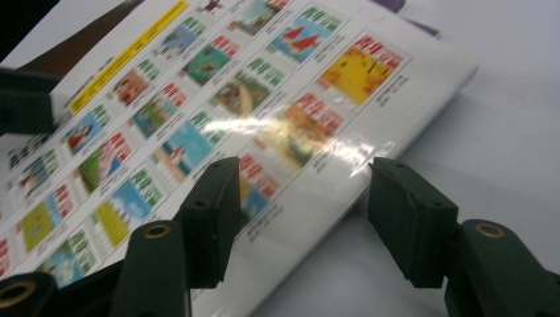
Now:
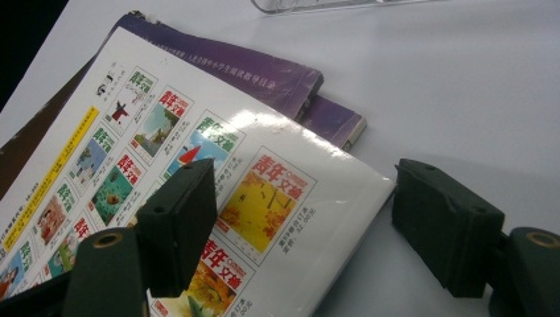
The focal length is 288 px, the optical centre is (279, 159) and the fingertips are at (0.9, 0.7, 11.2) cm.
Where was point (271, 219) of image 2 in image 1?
[370, 81]
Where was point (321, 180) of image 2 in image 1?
[416, 57]
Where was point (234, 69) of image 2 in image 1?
out of view
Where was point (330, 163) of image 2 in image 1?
[426, 45]
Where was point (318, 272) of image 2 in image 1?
[404, 127]
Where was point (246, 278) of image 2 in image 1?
[343, 123]
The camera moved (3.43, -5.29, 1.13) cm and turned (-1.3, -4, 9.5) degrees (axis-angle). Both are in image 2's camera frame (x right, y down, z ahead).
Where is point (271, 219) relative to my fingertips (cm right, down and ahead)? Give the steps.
Same point in image 1: (370, 81)
Lens distortion: small
With the camera's turn undone = (370, 81) rotated by (1.3, 4, -9.5) degrees = (378, 56)
Shift in y = 56 - 219 = -163 px
Pixels from centre = 56 - 159 = -103 px
Depth = (focal length × move down - pixels from centre × move ahead) / shift = (288 × (-5.29) - (-103) × 1.13) / (-163) = (-1523.52 - (-116.39)) / (-163) = -1407.13 / (-163) = 8.6 cm
Right of the camera = (x - centre x) × depth / focal length = (271 - 279) × 8.6 / 288 = -0.2 cm
Down from the camera = (y - centre y) × depth / focal length = (219 - 159) × 8.6 / 288 = 1.8 cm
From the fingertips = (right, down, depth) - fingertips = (-0.2, 1.8, 8.6) - (0.9, 0.7, 11.2) = (-1.1, 1.1, -2.6) cm
Is that point where the fingertips would close? maybe
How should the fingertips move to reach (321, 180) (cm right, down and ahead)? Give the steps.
Same point in image 1: (416, 57)
Lens distortion: small
With the camera's turn undone = (416, 57) rotated by (1.3, 4, -9.5) degrees = (422, 22)
Shift in y = 22 - 180 = -158 px
Pixels from centre = 22 - 159 = -137 px
Depth = (focal length × move down - pixels from centre × move ahead) / shift = (288 × (-5.29) - (-137) × 1.13) / (-158) = (-1523.52 - (-154.81)) / (-158) = -1368.71 / (-158) = 8.7 cm
Right of the camera = (x - centre x) × depth / focal length = (321 - 279) × 8.7 / 288 = 1.3 cm
Down from the camera = (y - centre y) × depth / focal length = (180 - 159) × 8.7 / 288 = 0.6 cm
From the fingertips = (right, down, depth) - fingertips = (1.3, 0.6, 8.7) - (0.9, 0.7, 11.2) = (0.4, -0.1, -2.5) cm
Is that point where the fingertips would close? yes
